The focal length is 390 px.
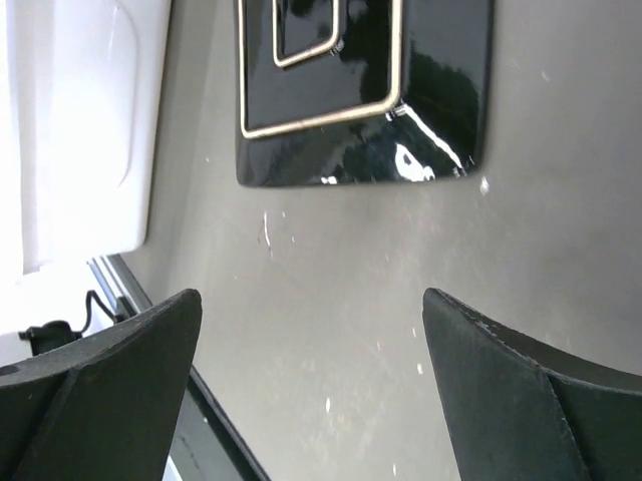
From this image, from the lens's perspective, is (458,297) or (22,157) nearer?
(458,297)

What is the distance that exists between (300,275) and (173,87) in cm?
27.7

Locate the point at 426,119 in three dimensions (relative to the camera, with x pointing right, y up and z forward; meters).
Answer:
(0.054, 0.063, 0.200)

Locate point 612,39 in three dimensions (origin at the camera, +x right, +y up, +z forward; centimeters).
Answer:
(11.1, 7.8, 14.8)

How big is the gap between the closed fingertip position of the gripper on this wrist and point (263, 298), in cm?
19.1

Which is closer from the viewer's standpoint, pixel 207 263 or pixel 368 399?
pixel 368 399

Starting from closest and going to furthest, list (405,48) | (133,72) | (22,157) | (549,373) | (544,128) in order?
(549,373) < (544,128) < (405,48) < (22,157) < (133,72)

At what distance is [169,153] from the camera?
44.8 centimetres

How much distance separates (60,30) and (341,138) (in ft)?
0.946

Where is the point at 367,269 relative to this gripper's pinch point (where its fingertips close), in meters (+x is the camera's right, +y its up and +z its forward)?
(0.033, 0.004, 0.097)

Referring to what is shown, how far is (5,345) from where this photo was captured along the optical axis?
41.6 centimetres

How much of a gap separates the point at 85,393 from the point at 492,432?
0.088 m

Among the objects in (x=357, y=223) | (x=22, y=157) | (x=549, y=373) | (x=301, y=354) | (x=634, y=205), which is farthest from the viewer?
(x=22, y=157)

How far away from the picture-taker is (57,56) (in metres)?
0.347

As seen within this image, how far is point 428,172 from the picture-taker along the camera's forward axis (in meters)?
0.205

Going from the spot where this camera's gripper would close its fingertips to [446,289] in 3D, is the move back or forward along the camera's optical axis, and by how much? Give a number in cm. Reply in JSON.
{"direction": "forward", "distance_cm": 5.9}

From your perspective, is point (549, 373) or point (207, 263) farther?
point (207, 263)

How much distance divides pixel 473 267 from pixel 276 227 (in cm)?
16.3

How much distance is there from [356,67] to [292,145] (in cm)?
6.9

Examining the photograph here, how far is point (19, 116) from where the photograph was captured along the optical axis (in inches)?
13.50

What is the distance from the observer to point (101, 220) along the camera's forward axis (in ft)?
1.487

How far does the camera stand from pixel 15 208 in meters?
0.378

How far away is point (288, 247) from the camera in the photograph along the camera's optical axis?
0.302 metres

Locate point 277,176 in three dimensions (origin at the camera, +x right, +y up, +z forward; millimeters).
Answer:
(-33, 50, 295)

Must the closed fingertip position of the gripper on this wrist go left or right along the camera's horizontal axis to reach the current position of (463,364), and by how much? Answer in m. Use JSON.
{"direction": "right", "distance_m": 0.043}

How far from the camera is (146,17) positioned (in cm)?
38.6

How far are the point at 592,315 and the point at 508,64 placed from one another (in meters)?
0.115
